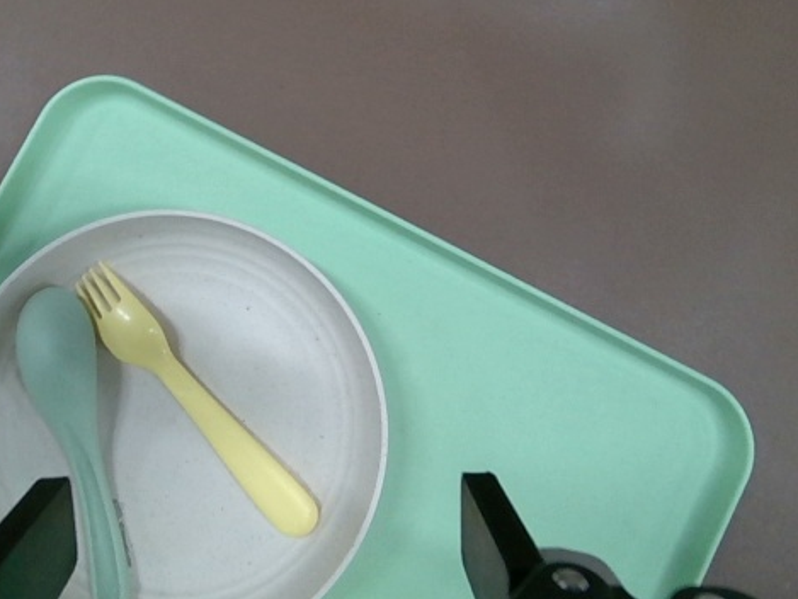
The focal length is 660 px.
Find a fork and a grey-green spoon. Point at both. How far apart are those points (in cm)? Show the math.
Fork: at (128, 325), depth ≈ 29.9 cm
Grey-green spoon: at (57, 339), depth ≈ 29.0 cm
Gap across the image ≈ 2.9 cm
Depth gap = 29.9 − 29.0 = 0.9 cm
Distance = √(gap across the image² + depth gap²) = √(2.9² + 0.9²) = 3.0 cm
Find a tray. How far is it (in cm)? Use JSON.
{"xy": [620, 453], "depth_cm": 31.3}
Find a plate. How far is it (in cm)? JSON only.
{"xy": [261, 325], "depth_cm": 31.5}
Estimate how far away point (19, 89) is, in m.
0.334
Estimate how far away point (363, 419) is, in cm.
31.1
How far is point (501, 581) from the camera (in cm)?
11.7
